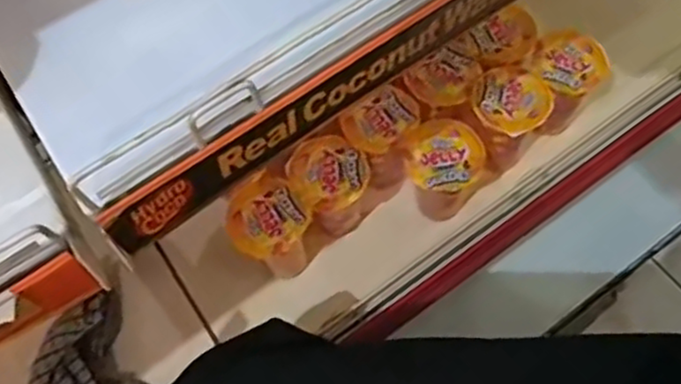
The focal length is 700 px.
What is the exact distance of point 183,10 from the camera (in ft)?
1.353

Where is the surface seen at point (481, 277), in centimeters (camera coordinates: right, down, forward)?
(20.2, 12.2, 99.1)

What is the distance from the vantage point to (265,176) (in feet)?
2.041

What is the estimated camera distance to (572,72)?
641 mm

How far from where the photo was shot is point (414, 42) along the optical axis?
39.6cm

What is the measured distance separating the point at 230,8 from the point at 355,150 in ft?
0.801

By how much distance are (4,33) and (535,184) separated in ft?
1.615

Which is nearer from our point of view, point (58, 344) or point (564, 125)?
point (58, 344)

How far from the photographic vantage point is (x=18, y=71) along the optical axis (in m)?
0.396

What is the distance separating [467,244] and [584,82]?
0.634 ft

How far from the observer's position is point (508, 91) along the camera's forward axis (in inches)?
25.27

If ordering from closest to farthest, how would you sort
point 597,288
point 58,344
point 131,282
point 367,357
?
point 367,357 → point 58,344 → point 131,282 → point 597,288

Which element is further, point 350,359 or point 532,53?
point 532,53

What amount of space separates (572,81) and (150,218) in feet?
1.423

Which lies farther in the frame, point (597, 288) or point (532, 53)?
point (597, 288)

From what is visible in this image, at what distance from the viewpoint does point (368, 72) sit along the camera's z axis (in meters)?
0.391

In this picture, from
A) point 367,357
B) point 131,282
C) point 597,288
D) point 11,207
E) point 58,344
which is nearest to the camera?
point 11,207

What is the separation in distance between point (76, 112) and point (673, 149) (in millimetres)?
858

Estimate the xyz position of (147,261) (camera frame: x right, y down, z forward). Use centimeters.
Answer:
(-19.2, 6.9, 71.1)

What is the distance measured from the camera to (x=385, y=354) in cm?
51.9

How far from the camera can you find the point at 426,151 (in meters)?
0.617

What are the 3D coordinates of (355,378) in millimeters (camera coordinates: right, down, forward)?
(11, 136, 517)

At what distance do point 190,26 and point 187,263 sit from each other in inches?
13.86
